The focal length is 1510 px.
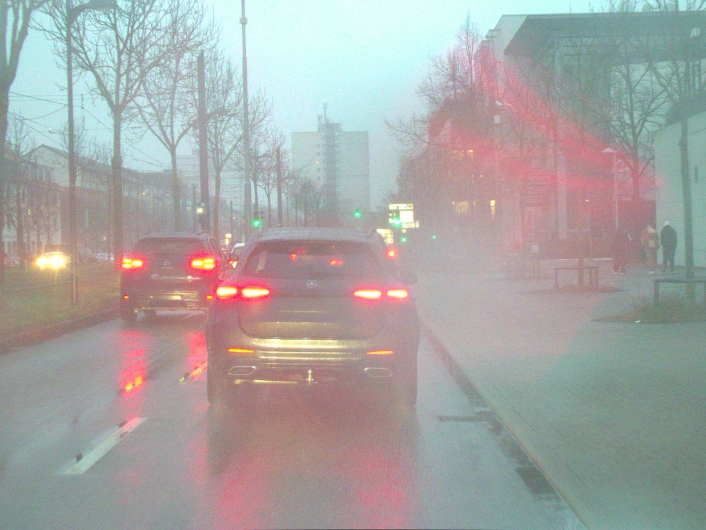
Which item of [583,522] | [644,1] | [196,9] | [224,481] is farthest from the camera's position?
[196,9]

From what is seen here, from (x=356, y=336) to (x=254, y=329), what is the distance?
32.8 inches

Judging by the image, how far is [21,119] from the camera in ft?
83.9

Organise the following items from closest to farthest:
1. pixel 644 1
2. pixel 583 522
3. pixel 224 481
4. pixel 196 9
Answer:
pixel 583 522
pixel 224 481
pixel 644 1
pixel 196 9

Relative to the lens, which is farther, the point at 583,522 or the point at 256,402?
the point at 256,402

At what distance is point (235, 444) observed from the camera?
40.1 feet

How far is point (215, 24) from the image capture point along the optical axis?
3879cm

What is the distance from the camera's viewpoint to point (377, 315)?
40.6 ft

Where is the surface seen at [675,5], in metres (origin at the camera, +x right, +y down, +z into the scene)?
(5.37, -4.29, 25.12)

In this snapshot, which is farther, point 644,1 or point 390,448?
point 644,1

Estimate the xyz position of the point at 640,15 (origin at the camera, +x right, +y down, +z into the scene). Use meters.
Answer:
(4.84, -4.16, 25.39)

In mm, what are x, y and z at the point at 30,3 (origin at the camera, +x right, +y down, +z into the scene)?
(-5151, -4145, 24162)

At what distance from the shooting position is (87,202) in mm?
30214

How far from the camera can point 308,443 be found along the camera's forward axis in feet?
40.3

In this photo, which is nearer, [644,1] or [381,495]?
[381,495]

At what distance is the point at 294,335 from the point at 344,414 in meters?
0.76

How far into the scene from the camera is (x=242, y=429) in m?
12.3

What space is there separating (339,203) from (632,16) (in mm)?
14598

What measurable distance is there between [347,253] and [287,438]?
1.57 metres

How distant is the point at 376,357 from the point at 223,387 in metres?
1.27

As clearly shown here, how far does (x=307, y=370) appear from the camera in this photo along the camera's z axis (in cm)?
1235

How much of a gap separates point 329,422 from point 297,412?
28 cm

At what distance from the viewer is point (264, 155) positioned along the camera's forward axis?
1232 cm
